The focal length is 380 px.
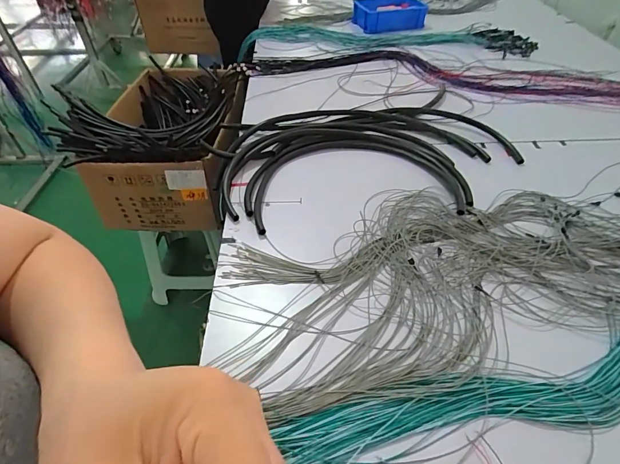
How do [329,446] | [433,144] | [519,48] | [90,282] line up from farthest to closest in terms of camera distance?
1. [519,48]
2. [433,144]
3. [329,446]
4. [90,282]

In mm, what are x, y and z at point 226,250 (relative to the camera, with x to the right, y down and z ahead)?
(-139, 31, 629)

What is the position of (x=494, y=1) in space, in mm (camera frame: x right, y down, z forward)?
(679, -850, 1386)

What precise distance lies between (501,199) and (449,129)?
0.240 m

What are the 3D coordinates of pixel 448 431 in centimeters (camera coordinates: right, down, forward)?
(16.0, 23.0, 43.4)

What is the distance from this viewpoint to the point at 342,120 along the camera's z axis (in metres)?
0.861

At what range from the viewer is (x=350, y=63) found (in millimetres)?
1099

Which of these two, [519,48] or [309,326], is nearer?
[309,326]

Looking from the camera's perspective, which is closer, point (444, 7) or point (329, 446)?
point (329, 446)

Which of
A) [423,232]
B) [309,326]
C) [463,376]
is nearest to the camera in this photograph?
[463,376]

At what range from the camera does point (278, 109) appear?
102.5cm

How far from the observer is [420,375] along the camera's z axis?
475 mm

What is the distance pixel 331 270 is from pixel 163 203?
1.960 ft

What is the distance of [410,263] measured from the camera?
23.21 inches

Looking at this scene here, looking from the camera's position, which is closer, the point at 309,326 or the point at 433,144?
the point at 309,326

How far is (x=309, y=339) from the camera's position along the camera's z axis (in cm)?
52.0

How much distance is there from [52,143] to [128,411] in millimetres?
2218

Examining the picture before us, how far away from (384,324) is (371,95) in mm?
661

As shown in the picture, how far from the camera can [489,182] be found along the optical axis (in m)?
0.715

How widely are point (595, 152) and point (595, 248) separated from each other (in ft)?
0.899

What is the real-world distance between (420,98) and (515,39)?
1.555 feet

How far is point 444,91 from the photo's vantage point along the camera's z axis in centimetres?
95.5

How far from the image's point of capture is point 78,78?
7.786ft
